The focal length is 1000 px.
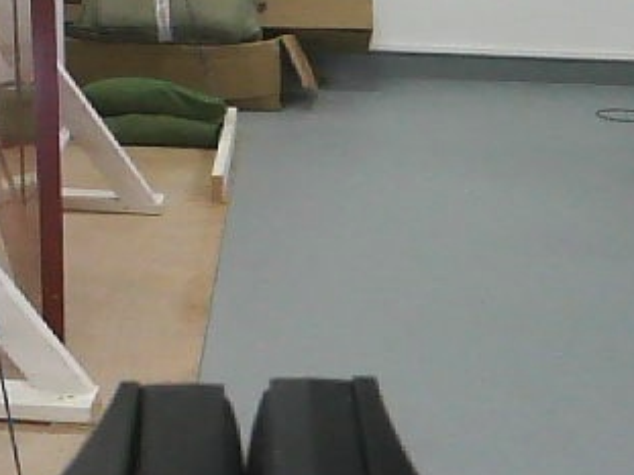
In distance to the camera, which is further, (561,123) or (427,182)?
(561,123)

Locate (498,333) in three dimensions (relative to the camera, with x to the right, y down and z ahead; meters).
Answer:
(0.381, 0.202, 2.178)

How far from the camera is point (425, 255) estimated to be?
2.522 meters

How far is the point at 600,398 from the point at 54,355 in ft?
3.341

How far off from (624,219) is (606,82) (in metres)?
1.493

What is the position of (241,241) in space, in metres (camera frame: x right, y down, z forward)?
(-0.190, 0.011, 2.531)

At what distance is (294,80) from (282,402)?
3.795m

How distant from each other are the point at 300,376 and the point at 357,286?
0.441m

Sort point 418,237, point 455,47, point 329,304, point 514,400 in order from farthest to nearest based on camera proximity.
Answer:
1. point 455,47
2. point 418,237
3. point 329,304
4. point 514,400

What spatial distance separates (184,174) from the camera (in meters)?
2.902

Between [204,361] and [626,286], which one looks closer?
[204,361]

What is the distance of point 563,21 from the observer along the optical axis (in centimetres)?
406.2

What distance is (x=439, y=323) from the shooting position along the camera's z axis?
2.199 m

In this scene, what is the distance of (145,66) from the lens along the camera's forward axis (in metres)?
3.499

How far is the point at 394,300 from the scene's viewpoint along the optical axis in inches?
89.76

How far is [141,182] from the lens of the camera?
258.0 centimetres

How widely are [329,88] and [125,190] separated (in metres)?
1.550

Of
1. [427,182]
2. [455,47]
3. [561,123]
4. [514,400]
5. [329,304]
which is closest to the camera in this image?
[514,400]

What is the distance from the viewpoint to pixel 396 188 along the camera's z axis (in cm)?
295.1

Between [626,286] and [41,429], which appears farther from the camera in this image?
[626,286]

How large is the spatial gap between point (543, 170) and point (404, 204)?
0.588m

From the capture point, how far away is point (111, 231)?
249.4 centimetres

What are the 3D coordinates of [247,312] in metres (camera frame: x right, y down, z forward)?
(-0.150, 0.163, 2.179)
